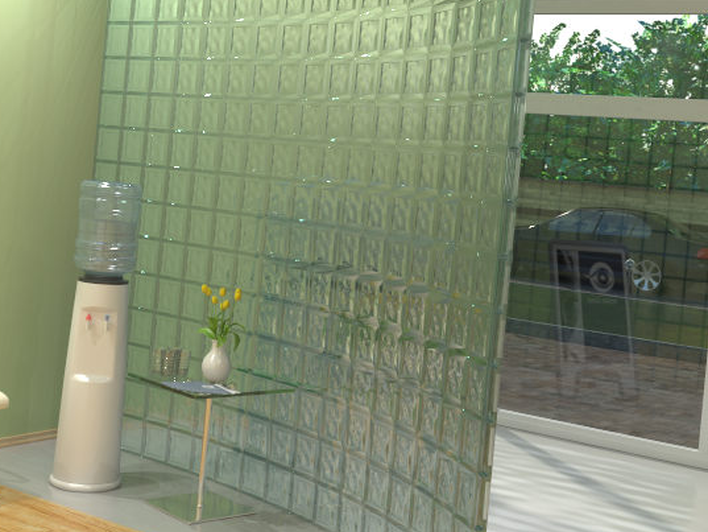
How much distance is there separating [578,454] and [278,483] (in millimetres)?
2535

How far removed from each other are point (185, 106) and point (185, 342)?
128cm

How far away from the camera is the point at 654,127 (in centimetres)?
764

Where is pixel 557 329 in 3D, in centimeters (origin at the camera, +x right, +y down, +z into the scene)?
(140, 43, 806)

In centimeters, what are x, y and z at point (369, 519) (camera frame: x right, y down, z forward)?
(7, 111, 522)

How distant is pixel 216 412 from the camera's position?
6.16m

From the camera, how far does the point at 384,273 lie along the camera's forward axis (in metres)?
5.18

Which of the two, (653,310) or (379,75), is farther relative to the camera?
(653,310)

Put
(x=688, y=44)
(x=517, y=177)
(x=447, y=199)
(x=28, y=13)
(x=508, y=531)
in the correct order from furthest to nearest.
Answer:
1. (x=688, y=44)
2. (x=28, y=13)
3. (x=508, y=531)
4. (x=447, y=199)
5. (x=517, y=177)

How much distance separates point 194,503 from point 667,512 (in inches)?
100

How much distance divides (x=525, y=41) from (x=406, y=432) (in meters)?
1.72

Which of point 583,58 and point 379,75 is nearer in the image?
point 379,75

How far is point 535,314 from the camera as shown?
8146 millimetres

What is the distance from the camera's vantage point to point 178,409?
20.9ft

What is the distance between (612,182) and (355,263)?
3.03m

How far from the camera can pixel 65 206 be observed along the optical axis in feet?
21.8

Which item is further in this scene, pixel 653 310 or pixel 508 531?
pixel 653 310

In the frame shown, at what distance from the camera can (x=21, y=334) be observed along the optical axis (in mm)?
6510

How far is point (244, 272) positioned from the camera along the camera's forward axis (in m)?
6.03

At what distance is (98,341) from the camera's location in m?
5.79

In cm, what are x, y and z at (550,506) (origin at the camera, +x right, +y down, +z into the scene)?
(104, 127, 629)

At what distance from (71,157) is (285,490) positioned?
2292mm

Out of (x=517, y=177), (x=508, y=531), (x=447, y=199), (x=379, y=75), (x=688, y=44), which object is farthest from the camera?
(x=688, y=44)
